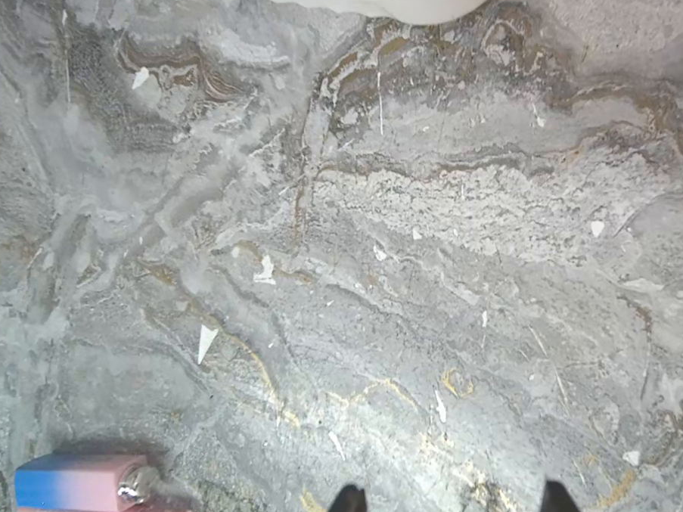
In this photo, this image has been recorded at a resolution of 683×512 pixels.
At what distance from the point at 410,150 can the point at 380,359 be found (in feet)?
0.296

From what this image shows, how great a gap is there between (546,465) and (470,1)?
17.8cm

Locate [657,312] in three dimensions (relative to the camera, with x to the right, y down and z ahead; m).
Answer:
(0.124, 0.021, 0.179)

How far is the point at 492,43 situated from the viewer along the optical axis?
203 mm

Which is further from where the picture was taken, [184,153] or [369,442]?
[184,153]

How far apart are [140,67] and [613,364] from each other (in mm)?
269

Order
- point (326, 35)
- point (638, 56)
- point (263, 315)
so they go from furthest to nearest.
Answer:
point (263, 315) → point (326, 35) → point (638, 56)

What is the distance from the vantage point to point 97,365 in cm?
31.9

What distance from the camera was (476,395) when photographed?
217 mm

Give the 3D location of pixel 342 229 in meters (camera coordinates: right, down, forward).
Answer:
(0.002, -0.012, 0.243)

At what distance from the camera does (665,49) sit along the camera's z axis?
171mm

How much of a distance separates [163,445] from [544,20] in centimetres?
27.3

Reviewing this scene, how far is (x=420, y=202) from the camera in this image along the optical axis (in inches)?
8.79

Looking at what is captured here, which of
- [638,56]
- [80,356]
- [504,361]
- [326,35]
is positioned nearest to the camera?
[638,56]

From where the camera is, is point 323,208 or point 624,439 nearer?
point 624,439

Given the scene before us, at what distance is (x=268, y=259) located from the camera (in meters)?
0.263

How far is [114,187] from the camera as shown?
1.000 feet

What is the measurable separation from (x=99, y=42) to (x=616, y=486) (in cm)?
32.6

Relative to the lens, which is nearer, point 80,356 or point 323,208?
point 323,208

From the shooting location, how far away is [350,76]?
235 millimetres

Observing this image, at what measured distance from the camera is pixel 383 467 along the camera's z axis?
241mm

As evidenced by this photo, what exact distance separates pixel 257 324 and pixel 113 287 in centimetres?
9.1

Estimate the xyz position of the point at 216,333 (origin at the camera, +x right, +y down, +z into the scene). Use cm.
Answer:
(-5.9, 3.5, 28.0)
